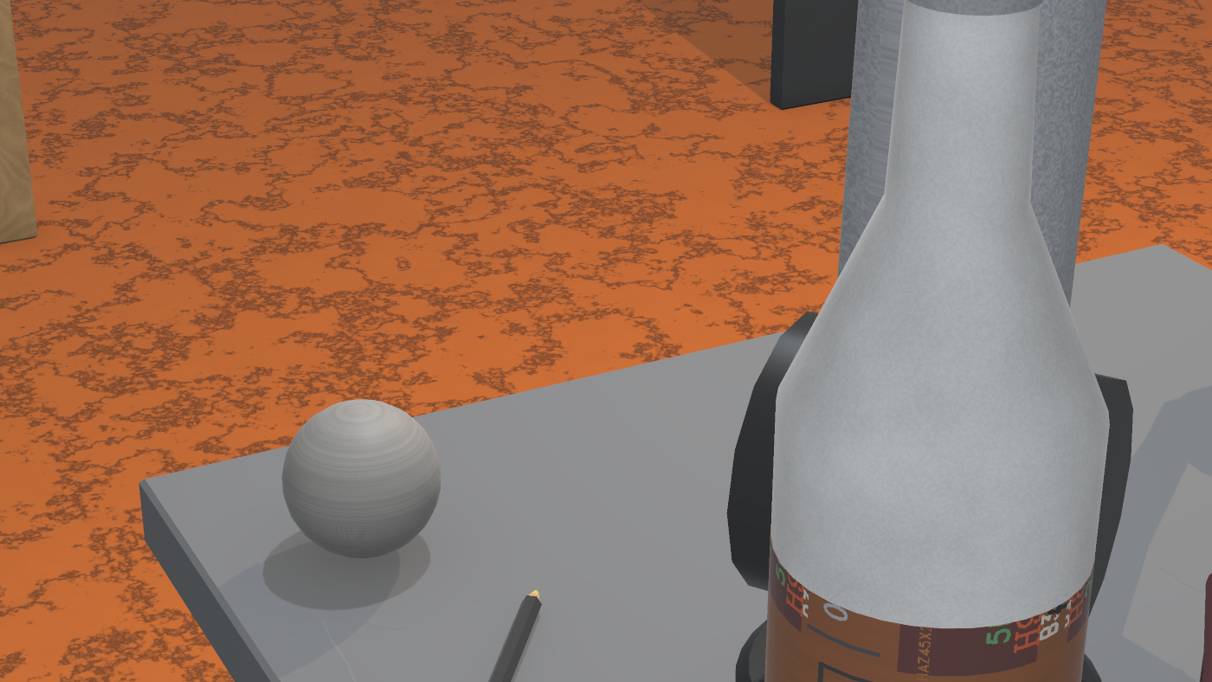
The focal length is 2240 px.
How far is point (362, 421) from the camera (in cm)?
78.5
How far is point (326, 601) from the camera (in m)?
0.783
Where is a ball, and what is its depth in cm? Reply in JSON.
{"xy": [361, 479], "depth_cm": 77.6}
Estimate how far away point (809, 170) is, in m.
3.166
